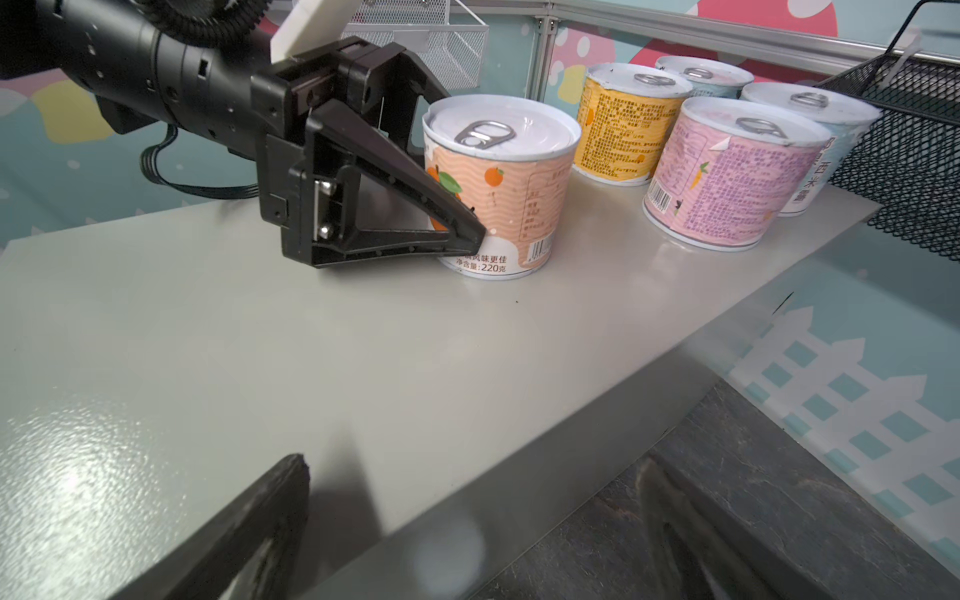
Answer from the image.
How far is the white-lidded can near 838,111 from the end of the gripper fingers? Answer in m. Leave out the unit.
0.304
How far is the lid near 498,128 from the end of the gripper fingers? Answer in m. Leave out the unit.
0.139
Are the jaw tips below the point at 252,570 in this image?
no
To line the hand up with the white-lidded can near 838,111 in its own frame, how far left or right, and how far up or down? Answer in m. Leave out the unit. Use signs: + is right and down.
(0.235, -0.085)
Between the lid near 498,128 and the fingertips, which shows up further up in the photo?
the lid near 498,128
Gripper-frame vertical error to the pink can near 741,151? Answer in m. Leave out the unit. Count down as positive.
-0.068
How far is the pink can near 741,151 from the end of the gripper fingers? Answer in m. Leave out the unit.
0.201
